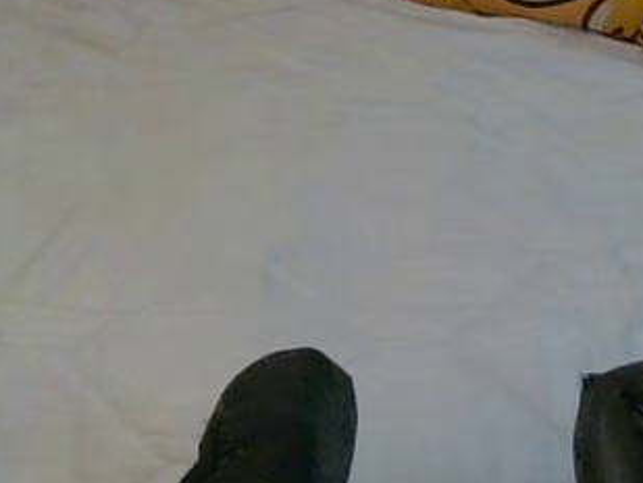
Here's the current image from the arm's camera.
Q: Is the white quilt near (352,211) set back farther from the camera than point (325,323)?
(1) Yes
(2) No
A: (1) Yes
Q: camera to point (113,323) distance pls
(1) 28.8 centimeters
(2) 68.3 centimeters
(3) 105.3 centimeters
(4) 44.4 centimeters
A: (4) 44.4 centimeters
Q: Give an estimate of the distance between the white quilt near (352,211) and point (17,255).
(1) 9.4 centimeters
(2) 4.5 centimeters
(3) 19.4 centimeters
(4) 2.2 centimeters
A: (3) 19.4 centimeters
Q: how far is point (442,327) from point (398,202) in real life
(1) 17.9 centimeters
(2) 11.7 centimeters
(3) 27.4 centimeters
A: (2) 11.7 centimeters
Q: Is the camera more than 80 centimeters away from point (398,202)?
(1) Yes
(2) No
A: (2) No
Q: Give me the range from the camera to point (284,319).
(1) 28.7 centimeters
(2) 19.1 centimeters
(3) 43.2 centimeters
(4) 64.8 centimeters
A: (3) 43.2 centimeters
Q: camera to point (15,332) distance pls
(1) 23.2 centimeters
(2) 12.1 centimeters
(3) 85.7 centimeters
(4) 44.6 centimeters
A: (4) 44.6 centimeters
